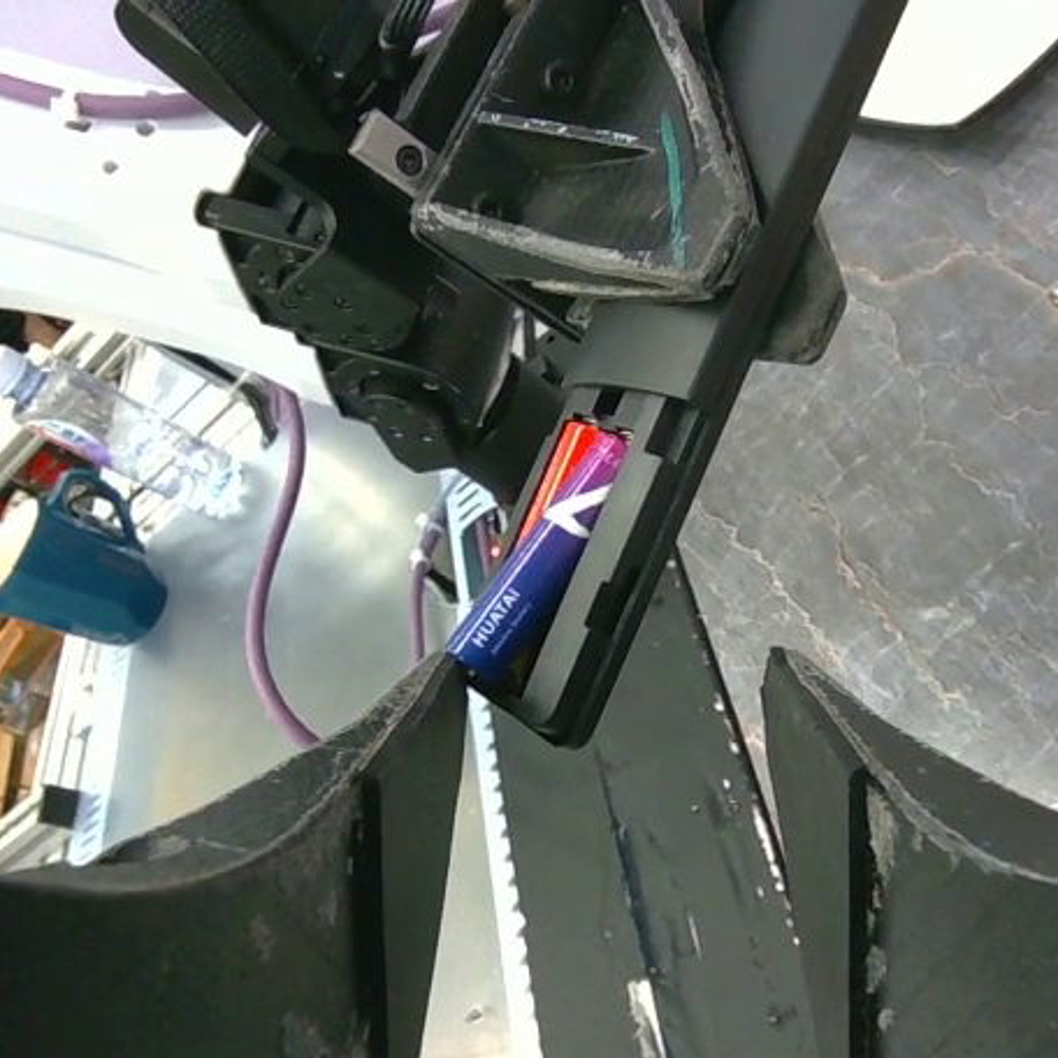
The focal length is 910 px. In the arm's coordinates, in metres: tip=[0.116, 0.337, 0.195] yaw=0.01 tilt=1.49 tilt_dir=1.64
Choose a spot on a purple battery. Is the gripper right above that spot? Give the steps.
Purple battery: at (520, 602)
Where the gripper would land: (613, 669)
Error right in the image ≈ -0.004 m
Error up in the image ≈ 0.005 m
Image right, in the arm's axes = (cos(yaw), sin(yaw)) = (cos(0.01), sin(0.01)) = (1.000, 0.010)
Image up, in the arm's axes = (-sin(yaw), cos(yaw)) = (-0.010, 1.000)
Move = error right × image right + error up × image up = -0.004 × (1.000, 0.010) + 0.005 × (-0.010, 1.000) = (-0.004, 0.005) m
Goal = tip + move = (0.116, 0.337) + (-0.004, 0.005) = (0.112, 0.342) m
Distance to move = √((-0.004)² + 0.005²) = 0.006 m
Lined up (within 0.02 m)? 0.006 < 0.02, so yes
